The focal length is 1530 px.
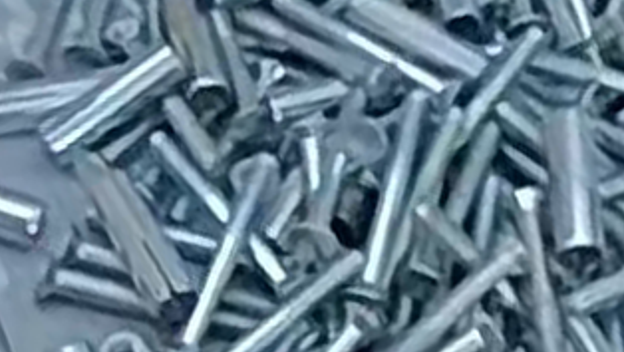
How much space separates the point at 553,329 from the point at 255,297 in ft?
0.230

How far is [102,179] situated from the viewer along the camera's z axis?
0.383 metres

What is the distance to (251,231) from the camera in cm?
37.0

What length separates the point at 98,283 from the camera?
14.30 inches

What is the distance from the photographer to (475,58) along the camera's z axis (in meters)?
0.404

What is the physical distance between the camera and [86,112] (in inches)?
15.03

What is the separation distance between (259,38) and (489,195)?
0.076m

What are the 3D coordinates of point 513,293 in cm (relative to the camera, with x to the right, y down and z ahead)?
(4.8, 2.8, 37.6)

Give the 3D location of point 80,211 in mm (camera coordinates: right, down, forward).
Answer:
(-57, 9, 375)

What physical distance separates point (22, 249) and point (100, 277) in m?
0.020

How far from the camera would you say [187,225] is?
1.254 ft

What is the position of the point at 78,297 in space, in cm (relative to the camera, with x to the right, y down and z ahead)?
(-5.5, 2.9, 36.1)

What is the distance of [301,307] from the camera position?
358 mm

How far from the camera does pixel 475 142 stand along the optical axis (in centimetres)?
39.3

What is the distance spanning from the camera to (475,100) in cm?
39.4
